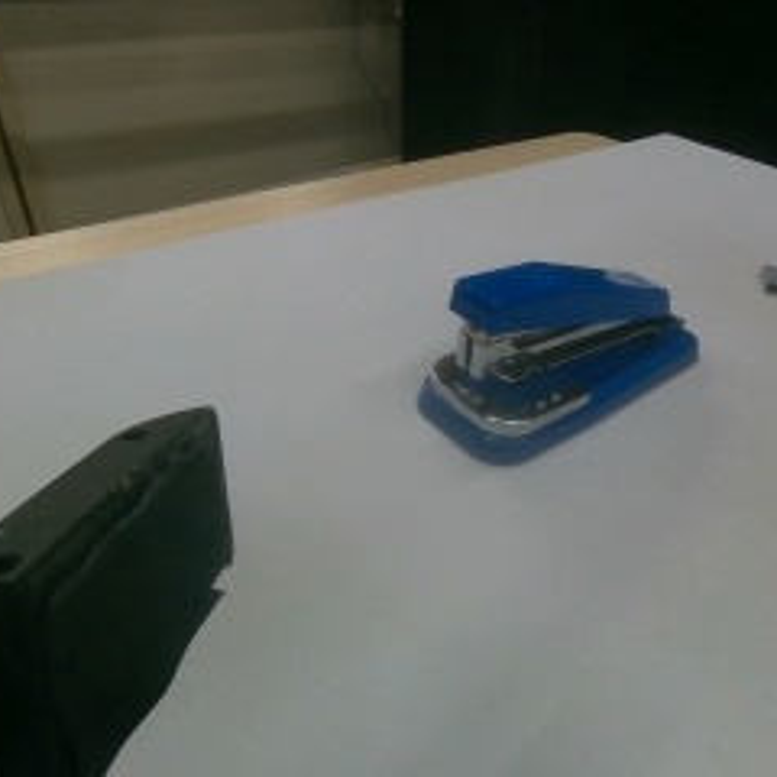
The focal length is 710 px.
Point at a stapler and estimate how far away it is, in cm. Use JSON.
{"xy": [574, 341], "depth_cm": 28.9}
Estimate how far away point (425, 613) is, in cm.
20.6
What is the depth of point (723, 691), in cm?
19.2
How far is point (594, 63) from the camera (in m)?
1.107
